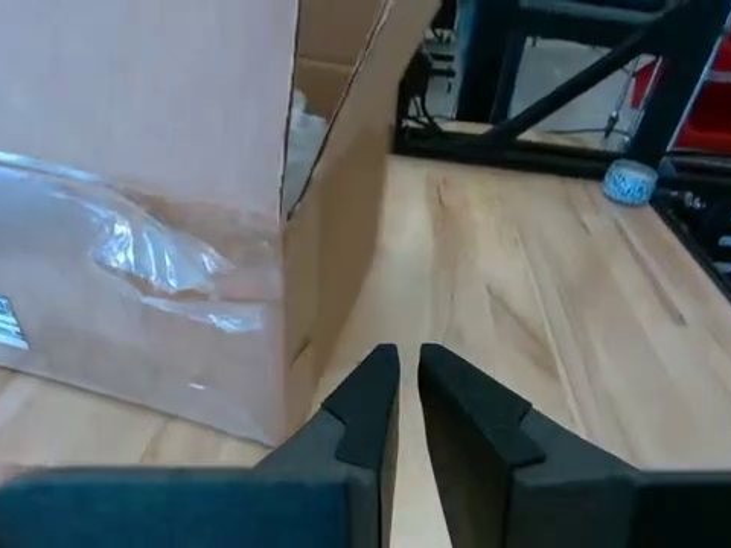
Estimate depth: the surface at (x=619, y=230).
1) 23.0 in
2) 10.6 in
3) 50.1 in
1
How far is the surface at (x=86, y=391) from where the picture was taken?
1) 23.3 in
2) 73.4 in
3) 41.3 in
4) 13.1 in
4
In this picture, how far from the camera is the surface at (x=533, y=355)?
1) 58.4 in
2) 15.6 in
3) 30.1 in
2
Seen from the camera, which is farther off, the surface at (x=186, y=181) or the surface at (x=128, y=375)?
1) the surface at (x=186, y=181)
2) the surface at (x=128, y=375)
2
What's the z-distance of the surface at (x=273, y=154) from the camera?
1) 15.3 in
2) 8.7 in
2
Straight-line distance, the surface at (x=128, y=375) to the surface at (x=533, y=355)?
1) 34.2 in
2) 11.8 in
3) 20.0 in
2
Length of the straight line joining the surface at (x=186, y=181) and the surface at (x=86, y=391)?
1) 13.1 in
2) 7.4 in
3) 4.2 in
2
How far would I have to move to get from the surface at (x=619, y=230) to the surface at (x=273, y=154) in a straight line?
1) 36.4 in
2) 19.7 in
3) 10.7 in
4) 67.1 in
2
